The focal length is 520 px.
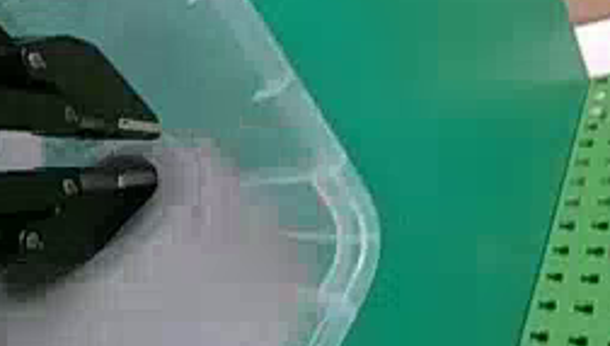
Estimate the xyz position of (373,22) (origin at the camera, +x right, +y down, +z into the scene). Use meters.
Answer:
(0.071, -0.152, 0.519)

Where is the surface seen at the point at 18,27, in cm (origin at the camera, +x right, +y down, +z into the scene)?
(-14.6, -7.5, 28.3)

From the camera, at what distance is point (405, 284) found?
518 mm

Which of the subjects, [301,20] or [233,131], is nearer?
[233,131]

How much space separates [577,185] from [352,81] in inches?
21.47

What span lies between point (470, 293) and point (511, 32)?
40.3cm

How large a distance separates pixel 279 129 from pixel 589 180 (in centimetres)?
75.5

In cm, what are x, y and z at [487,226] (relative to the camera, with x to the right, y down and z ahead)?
(23.4, 6.8, 64.9)

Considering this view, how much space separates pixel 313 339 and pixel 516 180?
0.568 meters

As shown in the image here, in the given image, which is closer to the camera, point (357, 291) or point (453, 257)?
point (357, 291)

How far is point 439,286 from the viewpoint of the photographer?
1.835 feet

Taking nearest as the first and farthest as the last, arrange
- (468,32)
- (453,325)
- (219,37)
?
(219,37) < (453,325) < (468,32)

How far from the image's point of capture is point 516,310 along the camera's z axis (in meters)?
0.686

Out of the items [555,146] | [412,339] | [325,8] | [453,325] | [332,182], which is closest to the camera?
[332,182]

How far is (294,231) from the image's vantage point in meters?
0.286

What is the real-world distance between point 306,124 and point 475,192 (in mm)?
453

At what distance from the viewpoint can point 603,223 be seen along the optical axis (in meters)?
0.743

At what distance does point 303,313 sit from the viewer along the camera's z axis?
0.832 feet

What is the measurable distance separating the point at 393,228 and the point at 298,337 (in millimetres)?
281

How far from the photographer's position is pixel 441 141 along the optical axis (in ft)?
1.929

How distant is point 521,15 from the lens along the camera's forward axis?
0.782 meters

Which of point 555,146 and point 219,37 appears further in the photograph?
point 555,146

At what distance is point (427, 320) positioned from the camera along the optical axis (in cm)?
53.7
